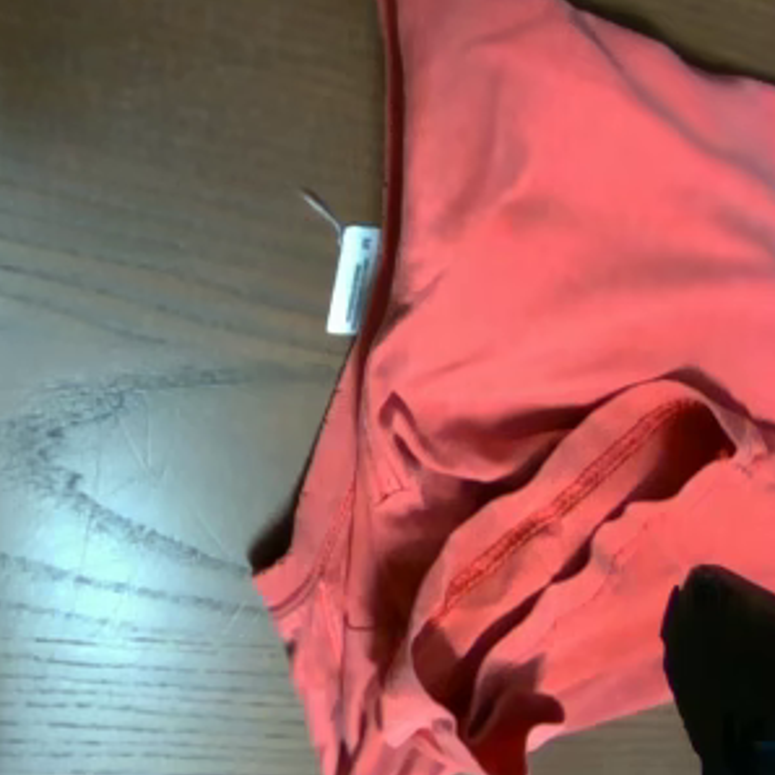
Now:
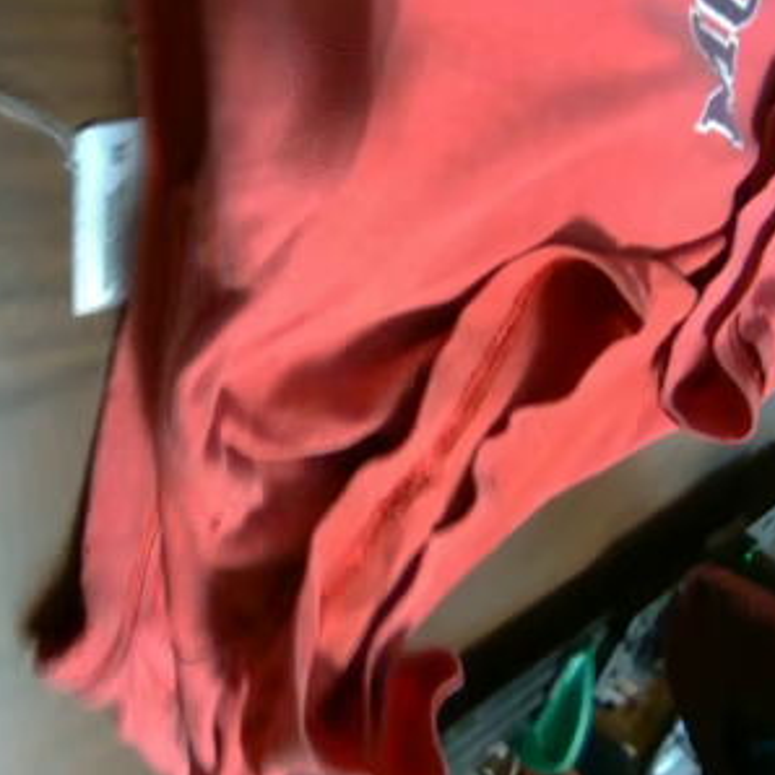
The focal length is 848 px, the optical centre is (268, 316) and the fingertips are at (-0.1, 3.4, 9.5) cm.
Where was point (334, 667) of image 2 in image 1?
[452, 652]
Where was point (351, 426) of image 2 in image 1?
[491, 465]
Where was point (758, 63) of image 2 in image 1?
out of view
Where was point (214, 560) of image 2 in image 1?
[381, 538]
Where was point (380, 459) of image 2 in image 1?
[507, 494]
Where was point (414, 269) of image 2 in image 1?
[546, 362]
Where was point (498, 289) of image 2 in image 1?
[622, 405]
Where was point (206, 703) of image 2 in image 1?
[359, 679]
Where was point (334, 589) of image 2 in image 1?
[461, 583]
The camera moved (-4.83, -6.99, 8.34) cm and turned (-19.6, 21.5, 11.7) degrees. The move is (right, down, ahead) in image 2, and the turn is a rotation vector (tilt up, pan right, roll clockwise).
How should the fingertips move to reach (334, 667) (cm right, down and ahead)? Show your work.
In image 1: (452, 652)
Lens distortion: small
With the camera's turn undone = (452, 652) rotated by (19.6, -21.5, -11.7) degrees = (158, 333)
Disparity in y = 333 - 667 = -334 px
Pixels from centre = 333 - 316 = 17 px
Depth = (focal length * move down - pixels from centre * move ahead) / disparity = (848 * (-6.99) - 17 * 8.34) / (-334) = (-5927.52 - 141.78) / (-334) = -6069.3 / (-334) = 18.2 cm
Right of the camera = (x - centre x) * depth / focal length = (334 - 268) * 18.2 / 848 = 1.4 cm
Down from the camera = (y - centre y) * depth / focal length = (667 - 316) * 18.2 / 848 = 7.5 cm
Offset = (right, down, depth) - fingertips = (1.4, 7.5, 18.2) - (-0.1, 3.4, 9.5) = (1.5, 4.1, 8.7) cm
Between the fingers? no
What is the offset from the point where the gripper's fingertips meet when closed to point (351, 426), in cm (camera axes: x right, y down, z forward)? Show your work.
In image 1: (491, 465)
Lens distortion: small
With the camera's turn undone = (491, 465) rotated by (19.6, -21.5, -11.7) degrees = (162, 156)
Disparity in y = 156 - 426 = -270 px
Pixels from centre = 156 - 316 = -160 px
Depth = (focal length * move down - pixels from centre * move ahead) / disparity = (848 * (-6.99) - (-160) * 8.34) / (-270) = (-5927.52 - (-1334.4)) / (-270) = -4593.12 / (-270) = 17.0 cm
Right of the camera = (x - centre x) * depth / focal length = (351 - 268) * 17.0 / 848 = 1.7 cm
Down from the camera = (y - centre y) * depth / focal length = (426 - 316) * 17.0 / 848 = 2.2 cm
Offset = (right, down, depth) - fingertips = (1.7, 2.2, 17.0) - (-0.1, 3.4, 9.5) = (1.8, -1.2, 7.5) cm
Between the fingers? no
